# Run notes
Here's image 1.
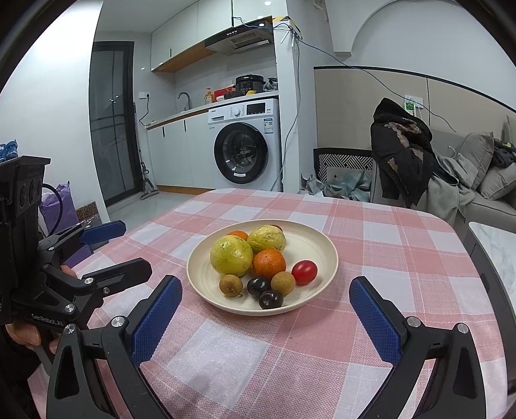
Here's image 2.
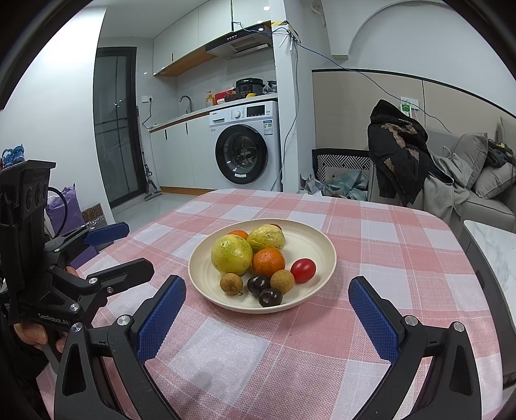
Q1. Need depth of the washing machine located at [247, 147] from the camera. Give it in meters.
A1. ~1.66 metres

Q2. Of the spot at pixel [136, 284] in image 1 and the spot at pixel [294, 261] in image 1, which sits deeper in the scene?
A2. the spot at pixel [294, 261] in image 1

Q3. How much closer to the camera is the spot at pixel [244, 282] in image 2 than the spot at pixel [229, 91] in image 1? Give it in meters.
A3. 1.38 metres

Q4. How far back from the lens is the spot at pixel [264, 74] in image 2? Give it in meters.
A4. ~1.70 metres

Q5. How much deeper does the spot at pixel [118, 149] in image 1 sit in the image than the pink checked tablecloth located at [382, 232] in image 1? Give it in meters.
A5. ~1.67 metres

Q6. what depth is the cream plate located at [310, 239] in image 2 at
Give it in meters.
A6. ~0.30 metres

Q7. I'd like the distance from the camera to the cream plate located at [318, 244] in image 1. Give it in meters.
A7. ~0.28 metres

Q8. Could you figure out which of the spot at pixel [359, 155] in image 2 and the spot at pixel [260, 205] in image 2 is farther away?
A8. the spot at pixel [359, 155] in image 2

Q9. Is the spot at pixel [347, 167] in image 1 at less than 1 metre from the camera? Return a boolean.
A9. false

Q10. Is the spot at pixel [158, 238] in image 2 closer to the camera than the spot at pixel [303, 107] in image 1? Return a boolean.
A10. true

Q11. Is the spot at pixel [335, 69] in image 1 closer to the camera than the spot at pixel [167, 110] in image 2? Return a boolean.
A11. true

